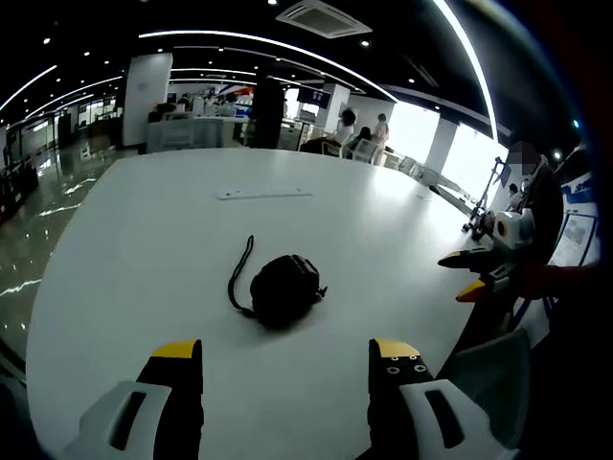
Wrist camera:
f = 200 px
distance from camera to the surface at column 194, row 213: 16.5 inches
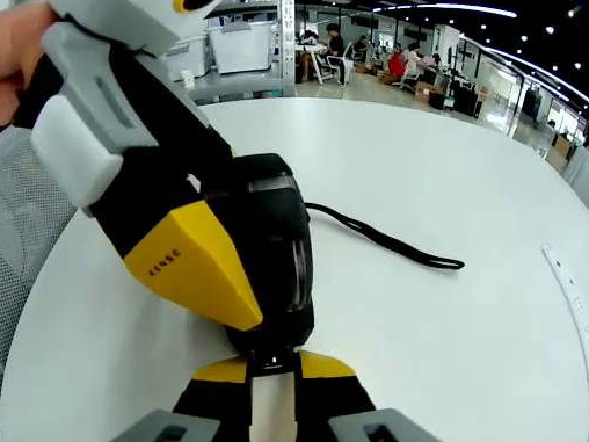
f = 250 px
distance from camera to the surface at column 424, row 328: 5.3 inches
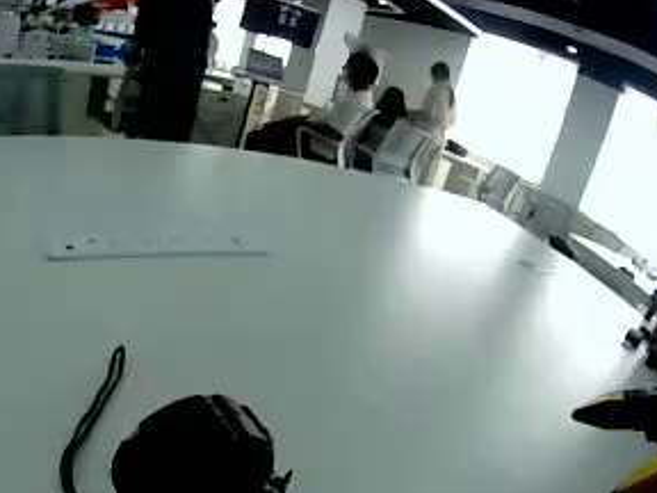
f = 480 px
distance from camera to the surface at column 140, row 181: 28.9 inches
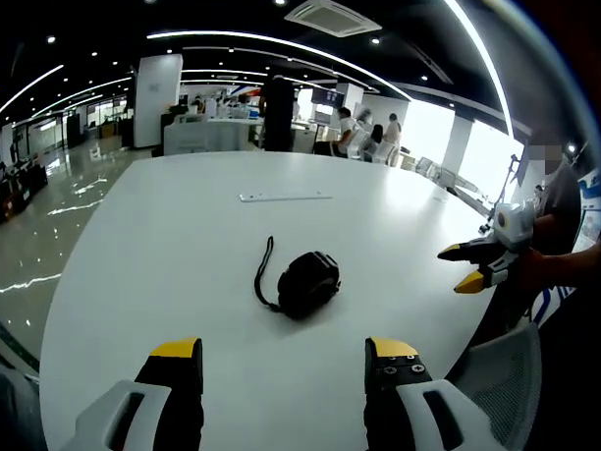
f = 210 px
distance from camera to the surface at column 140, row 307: 8.8 inches
